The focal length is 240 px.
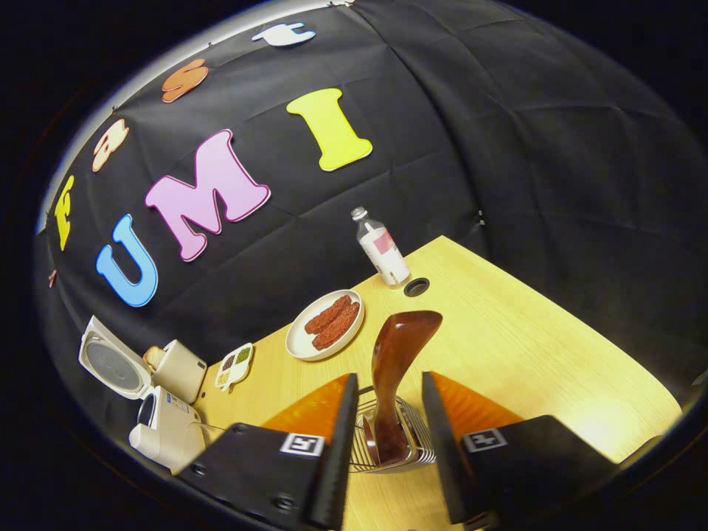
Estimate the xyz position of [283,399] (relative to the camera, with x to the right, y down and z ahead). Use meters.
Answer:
(-0.139, 0.274, 0.356)

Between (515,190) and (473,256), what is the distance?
14.64 inches

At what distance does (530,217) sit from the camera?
54.7cm

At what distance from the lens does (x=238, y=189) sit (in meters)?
0.575

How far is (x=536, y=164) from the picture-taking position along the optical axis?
44.6 centimetres

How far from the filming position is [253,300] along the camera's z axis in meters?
0.684

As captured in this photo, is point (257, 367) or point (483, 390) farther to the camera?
point (257, 367)

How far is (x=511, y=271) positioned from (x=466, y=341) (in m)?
0.611

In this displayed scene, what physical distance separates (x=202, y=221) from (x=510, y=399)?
794 mm

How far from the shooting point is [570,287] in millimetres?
498

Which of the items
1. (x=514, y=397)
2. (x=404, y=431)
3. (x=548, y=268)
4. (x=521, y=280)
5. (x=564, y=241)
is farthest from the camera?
(x=521, y=280)

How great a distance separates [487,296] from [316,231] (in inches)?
19.06

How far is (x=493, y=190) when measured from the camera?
620mm

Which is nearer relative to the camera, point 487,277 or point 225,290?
point 487,277

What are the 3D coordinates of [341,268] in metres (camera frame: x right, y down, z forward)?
(-0.036, 0.008, 0.693)

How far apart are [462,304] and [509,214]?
1.639ft

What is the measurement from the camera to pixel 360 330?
41.4 cm

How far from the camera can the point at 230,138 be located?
522 mm

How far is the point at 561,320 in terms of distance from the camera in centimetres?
19.3

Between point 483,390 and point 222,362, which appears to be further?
point 222,362

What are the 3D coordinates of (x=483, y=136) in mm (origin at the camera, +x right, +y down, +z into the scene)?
(375, -453, 538)

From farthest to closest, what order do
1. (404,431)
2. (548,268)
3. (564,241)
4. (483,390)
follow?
(548,268), (564,241), (483,390), (404,431)

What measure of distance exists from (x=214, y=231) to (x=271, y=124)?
384mm
